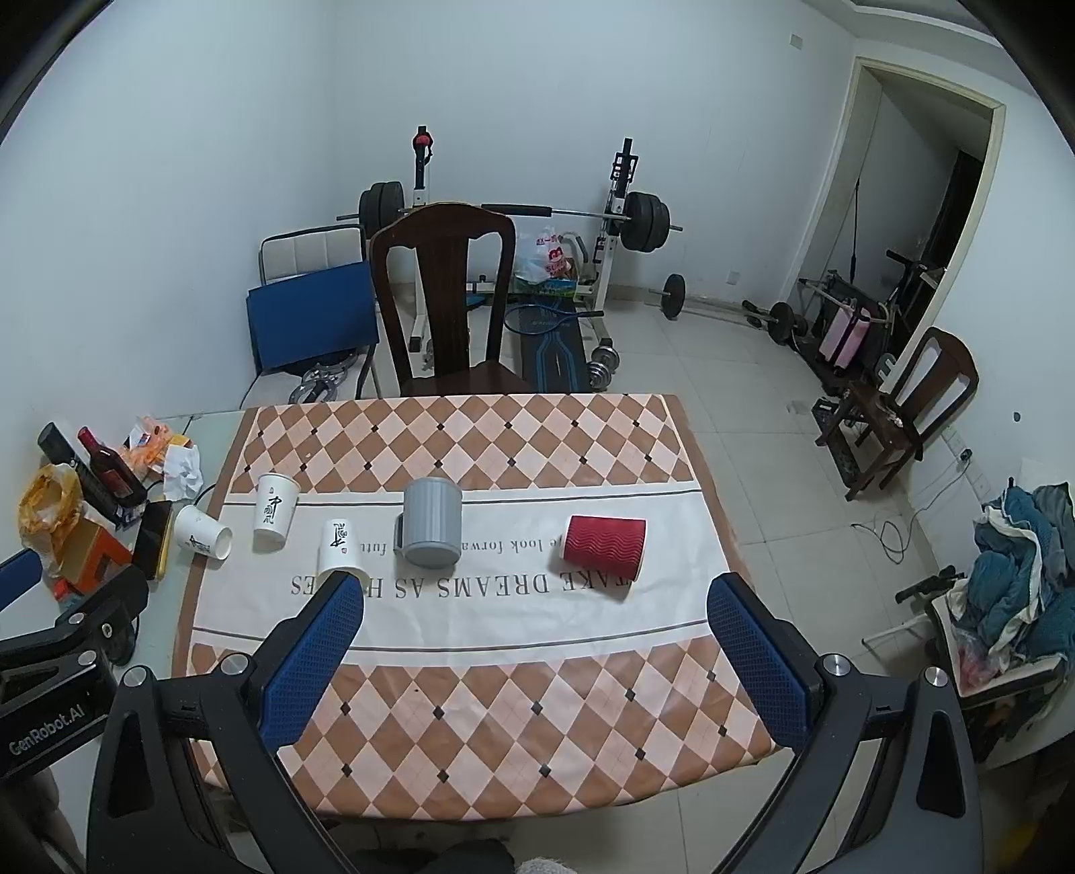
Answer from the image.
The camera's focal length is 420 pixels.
Input: How much length does the red ribbed cup at 603,544 have?
Output: 105 mm.
Input: What's the actual width across the red ribbed cup at 603,544?
Output: 71 mm.
Input: Please tell me the depth of the white paper cup at 277,493 as seen from the camera.
Output: 529 mm.
Input: I need the actual distance from the red ribbed cup at 603,544 to the white paper cup at 277,493, not the on-screen one.
Output: 476 mm.
Input: The grey mug at 431,520 is how far from the camera?
Output: 513 mm.
